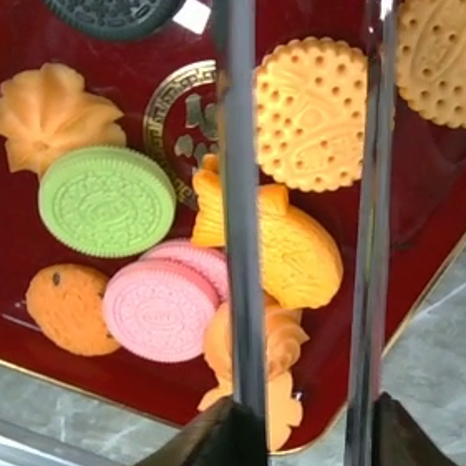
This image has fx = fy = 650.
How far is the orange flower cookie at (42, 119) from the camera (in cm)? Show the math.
True size ~ 3.7 cm
Opposite edges: (0, 135), (101, 98)
Size in the image = sqrt((101 - 0)**2 + (135 - 98)**2) = 108 px
Distance from the camera = focal length * true size / size in the image = 650 * 3.7 / 108 = 22.3 cm
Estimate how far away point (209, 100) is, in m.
0.211
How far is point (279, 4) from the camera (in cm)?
19.3
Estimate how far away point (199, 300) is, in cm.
24.4
